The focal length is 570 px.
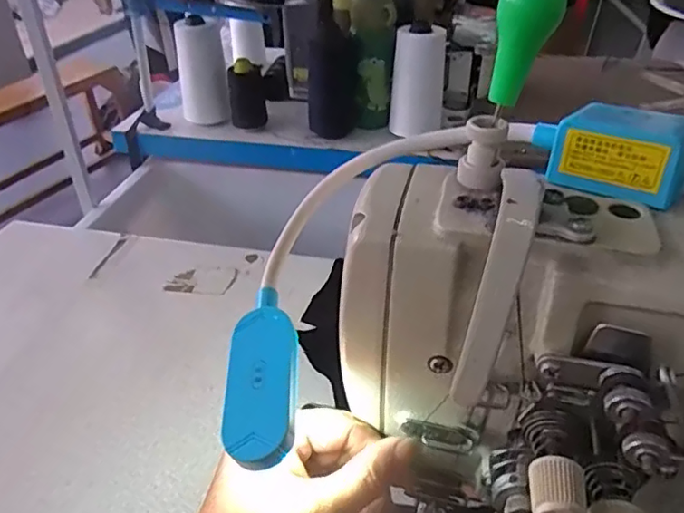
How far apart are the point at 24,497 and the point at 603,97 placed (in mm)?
1099

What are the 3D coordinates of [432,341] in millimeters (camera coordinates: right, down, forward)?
(39, 37, 247)

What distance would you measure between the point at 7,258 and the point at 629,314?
2.190 feet

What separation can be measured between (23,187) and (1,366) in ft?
6.028

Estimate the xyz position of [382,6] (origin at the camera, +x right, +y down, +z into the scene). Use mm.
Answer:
(57, -352, 806)

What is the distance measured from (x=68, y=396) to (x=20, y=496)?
9.4 cm

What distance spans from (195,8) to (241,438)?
0.822m

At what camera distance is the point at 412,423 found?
0.278m

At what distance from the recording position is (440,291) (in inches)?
9.30

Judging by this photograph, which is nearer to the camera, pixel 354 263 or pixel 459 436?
pixel 354 263

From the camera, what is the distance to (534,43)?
22.1 cm

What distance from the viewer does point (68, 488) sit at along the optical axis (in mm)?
424

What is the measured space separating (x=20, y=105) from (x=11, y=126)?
79 millimetres

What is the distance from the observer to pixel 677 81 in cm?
104.8

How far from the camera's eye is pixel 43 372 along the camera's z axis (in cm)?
51.5

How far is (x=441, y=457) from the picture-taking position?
0.295 meters

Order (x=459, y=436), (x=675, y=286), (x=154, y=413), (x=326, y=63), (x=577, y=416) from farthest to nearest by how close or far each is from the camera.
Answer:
(x=326, y=63) > (x=154, y=413) > (x=459, y=436) > (x=577, y=416) > (x=675, y=286)

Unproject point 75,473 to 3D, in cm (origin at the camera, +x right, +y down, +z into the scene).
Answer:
(-20.7, 16.8, 43.5)

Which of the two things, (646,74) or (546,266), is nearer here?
(546,266)

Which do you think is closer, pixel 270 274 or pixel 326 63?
pixel 270 274

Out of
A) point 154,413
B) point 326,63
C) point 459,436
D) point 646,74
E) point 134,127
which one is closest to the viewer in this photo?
point 459,436

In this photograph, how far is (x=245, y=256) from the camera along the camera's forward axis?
651 mm

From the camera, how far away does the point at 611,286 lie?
0.211 metres
